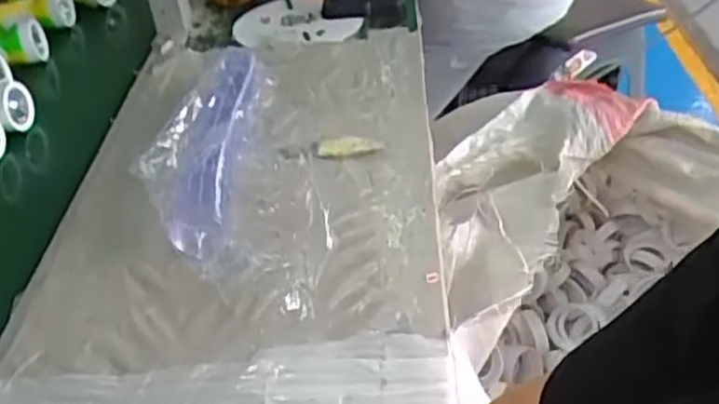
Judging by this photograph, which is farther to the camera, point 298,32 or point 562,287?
point 562,287

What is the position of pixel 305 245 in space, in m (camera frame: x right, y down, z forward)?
(-0.041, 0.033, 0.563)

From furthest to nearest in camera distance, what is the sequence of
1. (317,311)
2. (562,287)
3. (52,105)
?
1. (562,287)
2. (52,105)
3. (317,311)

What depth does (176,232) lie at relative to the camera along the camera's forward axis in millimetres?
557

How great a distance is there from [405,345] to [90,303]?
0.229m

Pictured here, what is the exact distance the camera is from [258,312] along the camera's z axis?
52.9cm

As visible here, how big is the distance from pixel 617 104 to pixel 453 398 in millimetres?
376

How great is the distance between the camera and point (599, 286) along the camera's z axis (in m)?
0.870

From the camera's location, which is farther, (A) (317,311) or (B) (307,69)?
(B) (307,69)

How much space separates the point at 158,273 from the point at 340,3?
29.0cm

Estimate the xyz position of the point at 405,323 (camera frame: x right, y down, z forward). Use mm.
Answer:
(33, 87, 529)

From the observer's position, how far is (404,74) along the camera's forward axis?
0.675m

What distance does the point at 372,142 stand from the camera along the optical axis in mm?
651

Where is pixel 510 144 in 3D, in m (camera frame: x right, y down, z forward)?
(0.149, -0.056, 0.729)

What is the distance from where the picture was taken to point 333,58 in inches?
26.79

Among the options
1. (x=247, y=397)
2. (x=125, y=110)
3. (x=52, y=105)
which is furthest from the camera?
(x=52, y=105)

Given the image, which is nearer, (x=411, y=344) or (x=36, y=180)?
(x=411, y=344)

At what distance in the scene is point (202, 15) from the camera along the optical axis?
0.710 meters

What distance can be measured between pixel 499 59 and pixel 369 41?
1.780 feet

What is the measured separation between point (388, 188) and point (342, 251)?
81 millimetres

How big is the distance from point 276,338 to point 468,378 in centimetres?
22.8

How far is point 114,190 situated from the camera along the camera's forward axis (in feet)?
1.885

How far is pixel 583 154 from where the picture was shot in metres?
0.733
